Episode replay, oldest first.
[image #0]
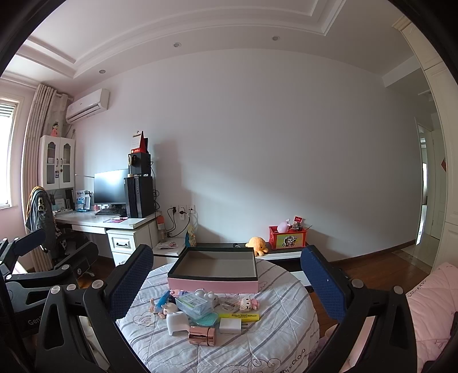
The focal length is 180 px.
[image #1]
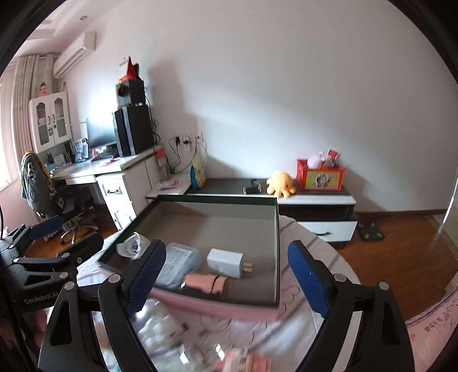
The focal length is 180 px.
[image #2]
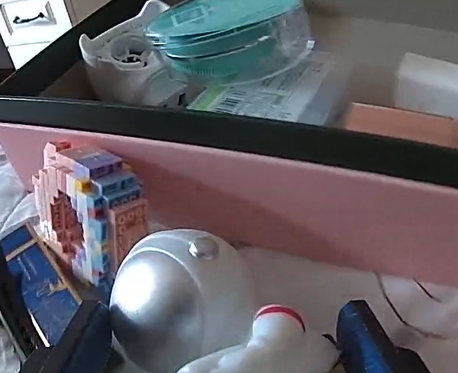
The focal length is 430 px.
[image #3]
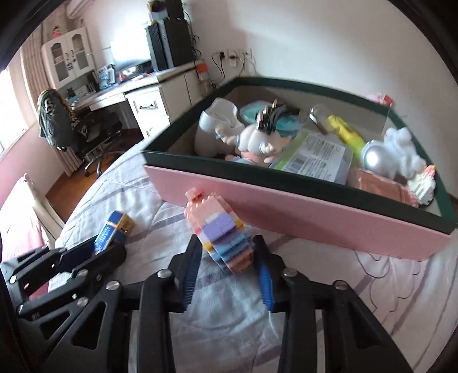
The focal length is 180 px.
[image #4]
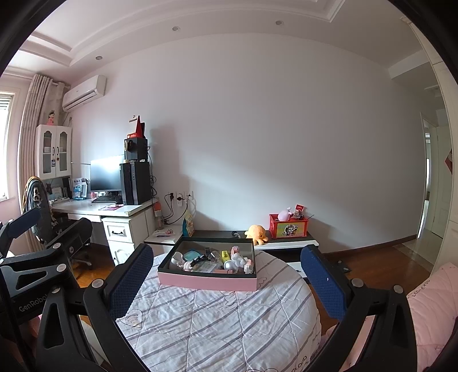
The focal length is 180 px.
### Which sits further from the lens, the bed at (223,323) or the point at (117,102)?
the point at (117,102)

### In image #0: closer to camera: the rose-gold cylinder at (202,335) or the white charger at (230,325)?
the rose-gold cylinder

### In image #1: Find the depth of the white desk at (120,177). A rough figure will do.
around 1.0 m

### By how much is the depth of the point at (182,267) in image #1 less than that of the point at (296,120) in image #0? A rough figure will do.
1.4 m

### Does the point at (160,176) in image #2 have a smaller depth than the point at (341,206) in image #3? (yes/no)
no

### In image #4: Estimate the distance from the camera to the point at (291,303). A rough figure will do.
around 0.4 m

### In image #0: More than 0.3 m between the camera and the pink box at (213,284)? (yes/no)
yes

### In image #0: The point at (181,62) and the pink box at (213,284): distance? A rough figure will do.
around 2.2 m

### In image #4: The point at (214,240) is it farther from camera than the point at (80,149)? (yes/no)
no

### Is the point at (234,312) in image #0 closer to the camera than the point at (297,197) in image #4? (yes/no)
yes

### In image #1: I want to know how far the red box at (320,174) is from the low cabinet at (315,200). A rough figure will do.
around 0.2 m

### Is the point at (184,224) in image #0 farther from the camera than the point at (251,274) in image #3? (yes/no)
yes

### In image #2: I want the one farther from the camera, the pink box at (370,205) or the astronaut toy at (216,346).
the pink box

